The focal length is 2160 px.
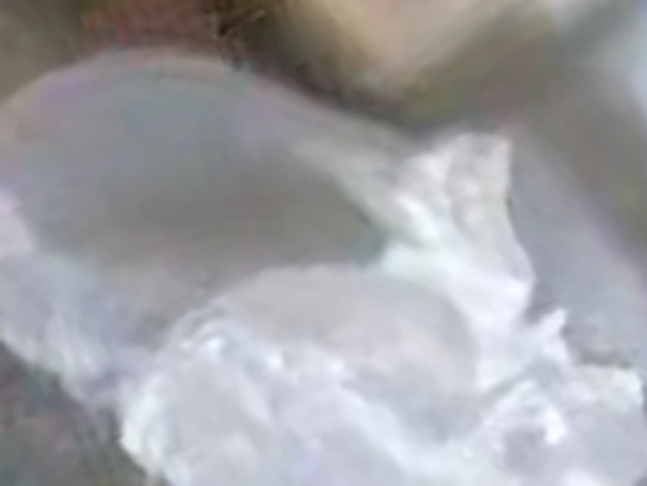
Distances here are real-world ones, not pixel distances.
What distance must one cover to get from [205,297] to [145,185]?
4.6 cm

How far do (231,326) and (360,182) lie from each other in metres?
0.073

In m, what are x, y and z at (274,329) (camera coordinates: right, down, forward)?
(-0.016, 0.028, 0.707)

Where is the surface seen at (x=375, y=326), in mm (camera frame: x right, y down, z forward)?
(17, 27, 709)

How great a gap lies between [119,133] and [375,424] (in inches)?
5.36

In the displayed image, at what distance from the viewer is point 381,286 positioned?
707 millimetres

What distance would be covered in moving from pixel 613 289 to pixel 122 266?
0.178 m

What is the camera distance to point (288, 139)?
0.746 meters

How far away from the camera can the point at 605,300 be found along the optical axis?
2.558ft

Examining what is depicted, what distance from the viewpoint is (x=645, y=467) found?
0.723 metres

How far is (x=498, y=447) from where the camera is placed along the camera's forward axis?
2.323 ft

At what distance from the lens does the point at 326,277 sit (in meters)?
0.709

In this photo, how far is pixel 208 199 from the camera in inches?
29.13

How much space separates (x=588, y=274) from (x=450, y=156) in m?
0.075

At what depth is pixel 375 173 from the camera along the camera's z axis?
74.3cm

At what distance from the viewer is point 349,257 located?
73.5 cm

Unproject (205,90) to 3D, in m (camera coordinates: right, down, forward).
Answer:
(-0.040, -0.052, 0.750)

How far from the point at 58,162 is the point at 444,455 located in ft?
0.551
